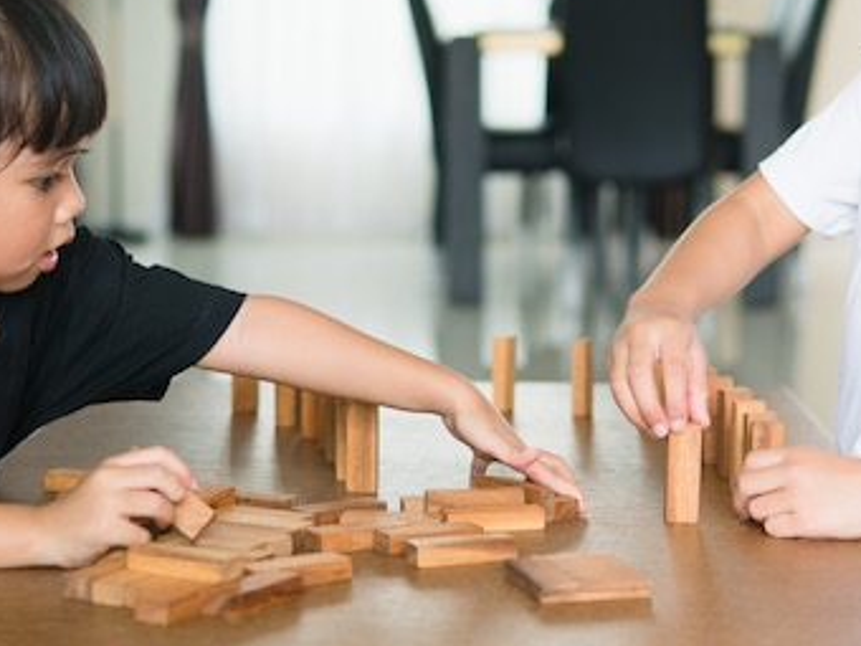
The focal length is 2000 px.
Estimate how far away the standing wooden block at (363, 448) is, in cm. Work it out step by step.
Opposite edges: (362, 402), (360, 495)
Physical span ~ 6.0 cm
Apparent span = sqrt((362 - 360)**2 + (495 - 402)**2) = 93 px
Depth = focal length * physical span / apparent span = 2000 * 6.0 / 93 = 129.0 cm
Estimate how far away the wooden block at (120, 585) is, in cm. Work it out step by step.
Opposite edges: (93, 581), (155, 586)
Physical span ~ 3.0 cm
Apparent span = sqrt((155 - 93)**2 + (586 - 581)**2) = 62 px
Depth = focal length * physical span / apparent span = 2000 * 3.0 / 62 = 96.8 cm
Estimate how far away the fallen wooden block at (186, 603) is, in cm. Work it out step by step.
Opposite edges: (133, 606), (229, 596)
Physical span ~ 4.5 cm
Apparent span = sqrt((229 - 133)**2 + (606 - 596)**2) = 97 px
Depth = focal length * physical span / apparent span = 2000 * 4.5 / 97 = 92.8 cm
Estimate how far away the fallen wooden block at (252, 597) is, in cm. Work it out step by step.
Opposite edges: (210, 610), (302, 577)
Physical span ~ 4.6 cm
Apparent span = sqrt((302 - 210)**2 + (610 - 577)**2) = 98 px
Depth = focal length * physical span / apparent span = 2000 * 4.6 / 98 = 93.9 cm
